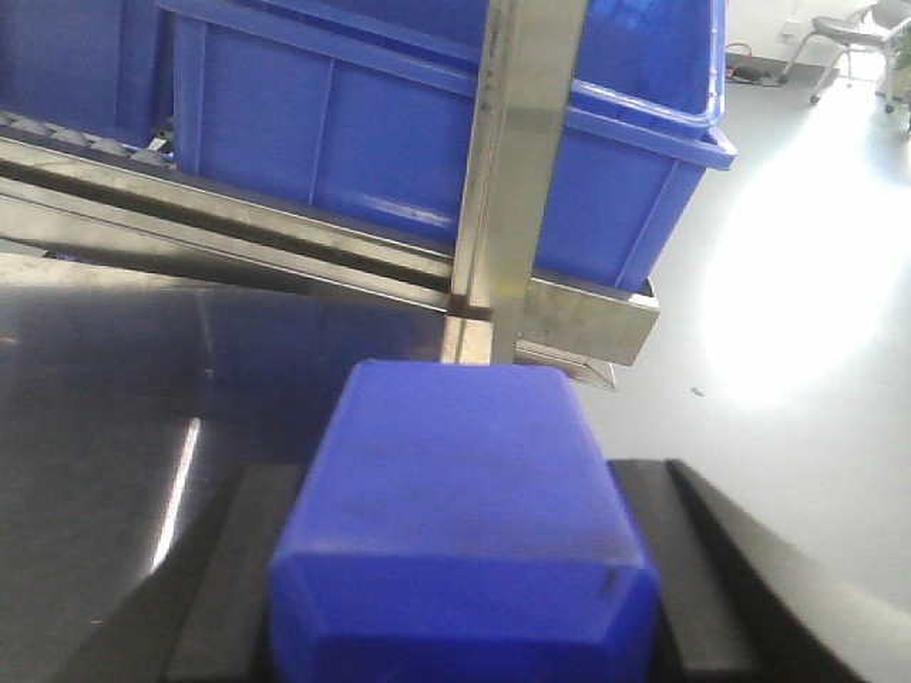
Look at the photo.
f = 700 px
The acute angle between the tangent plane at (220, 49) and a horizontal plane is 90°.
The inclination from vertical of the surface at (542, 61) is 0°.
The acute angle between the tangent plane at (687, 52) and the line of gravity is 8°.
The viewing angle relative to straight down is 55°.
